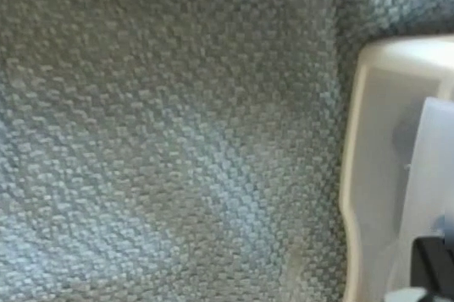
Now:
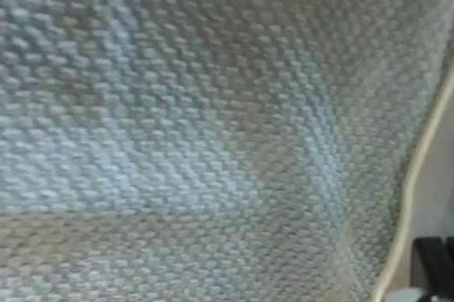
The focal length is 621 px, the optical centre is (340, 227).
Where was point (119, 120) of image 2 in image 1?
[16, 215]
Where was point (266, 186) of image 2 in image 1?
[186, 240]
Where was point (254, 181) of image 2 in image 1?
[172, 238]
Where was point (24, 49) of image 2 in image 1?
out of view
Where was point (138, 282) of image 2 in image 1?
out of view
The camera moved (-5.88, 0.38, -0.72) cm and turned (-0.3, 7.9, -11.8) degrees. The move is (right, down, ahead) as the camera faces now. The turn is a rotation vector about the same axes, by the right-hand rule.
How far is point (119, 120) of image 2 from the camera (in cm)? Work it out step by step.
Same point in image 1: (16, 215)
Lens distortion: small
Without the rotation = (16, 215) rotated by (0.3, -7.9, 11.8) degrees = (-91, 129)
Parallax in x = -91 - 119 = -210 px
Pixels from centre = -91 - 340 = -431 px
Depth = (focal length * move right - pixels from centre * move ahead) / parallax = (621 * (-5.88) - (-431) * (-0.72)) / (-210) = (-3651.48 - 310.32) / (-210) = -3961.8 / (-210) = 18.9 cm
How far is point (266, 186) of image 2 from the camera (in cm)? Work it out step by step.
Same point in image 1: (186, 240)
Lens distortion: small
Without the rotation = (186, 240) rotated by (0.3, -7.9, 11.8) degrees = (93, 195)
Parallax in x = 93 - 266 = -173 px
Pixels from centre = 93 - 340 = -247 px
Depth = (focal length * move right - pixels from centre * move ahead) / parallax = (621 * (-5.88) - (-247) * (-0.72)) / (-173) = (-3651.48 - 177.84) / (-173) = -3829.32 / (-173) = 22.1 cm
